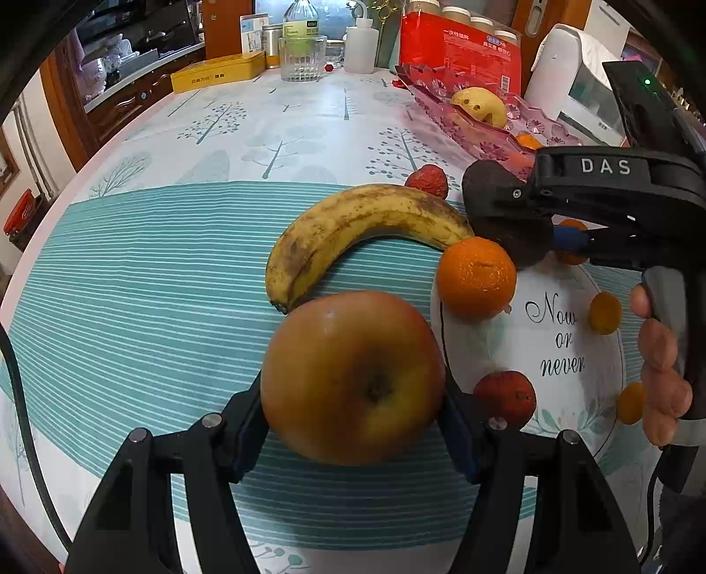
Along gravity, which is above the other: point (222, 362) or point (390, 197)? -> point (390, 197)
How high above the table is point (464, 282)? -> approximately 30 mm
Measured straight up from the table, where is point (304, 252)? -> approximately 26 mm
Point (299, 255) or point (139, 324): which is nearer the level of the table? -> point (139, 324)
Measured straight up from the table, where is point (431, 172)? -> approximately 30 mm
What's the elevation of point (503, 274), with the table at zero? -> approximately 36 mm
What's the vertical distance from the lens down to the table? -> approximately 129 mm
